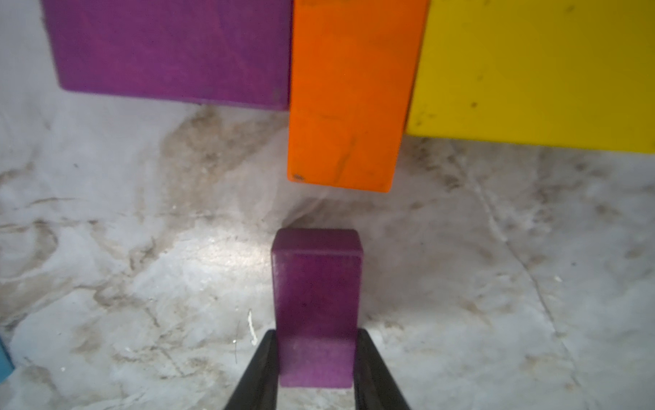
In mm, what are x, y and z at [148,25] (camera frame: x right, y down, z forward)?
(-41, -38, 54)

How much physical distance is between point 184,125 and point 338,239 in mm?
60

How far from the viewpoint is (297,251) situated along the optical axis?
0.245 ft

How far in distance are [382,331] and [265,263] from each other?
0.056 metres

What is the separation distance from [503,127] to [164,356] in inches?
6.22

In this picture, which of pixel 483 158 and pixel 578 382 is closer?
pixel 483 158

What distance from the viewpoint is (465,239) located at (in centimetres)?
8.7

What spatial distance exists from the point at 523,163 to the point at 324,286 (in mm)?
71

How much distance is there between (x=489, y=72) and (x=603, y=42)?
22 mm

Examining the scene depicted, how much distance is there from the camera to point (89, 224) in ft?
0.294

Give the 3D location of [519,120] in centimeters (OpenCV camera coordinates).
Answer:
(4.6, -1.9, 6.0)

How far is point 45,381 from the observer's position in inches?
4.93

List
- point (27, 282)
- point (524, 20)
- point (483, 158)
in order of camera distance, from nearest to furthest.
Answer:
point (524, 20) < point (483, 158) < point (27, 282)

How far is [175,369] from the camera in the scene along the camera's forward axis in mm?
117

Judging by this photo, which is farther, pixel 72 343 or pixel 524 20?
pixel 72 343

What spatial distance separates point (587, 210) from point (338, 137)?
0.085 meters

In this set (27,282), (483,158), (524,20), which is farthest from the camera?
(27,282)

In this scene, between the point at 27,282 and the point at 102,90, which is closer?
the point at 102,90

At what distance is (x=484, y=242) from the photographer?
0.285 ft

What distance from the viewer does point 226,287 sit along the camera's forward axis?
98 mm

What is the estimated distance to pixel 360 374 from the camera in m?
0.080

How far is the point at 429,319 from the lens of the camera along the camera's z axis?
0.327 ft

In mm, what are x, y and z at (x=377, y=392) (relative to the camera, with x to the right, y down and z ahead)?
(13, 46, 65)
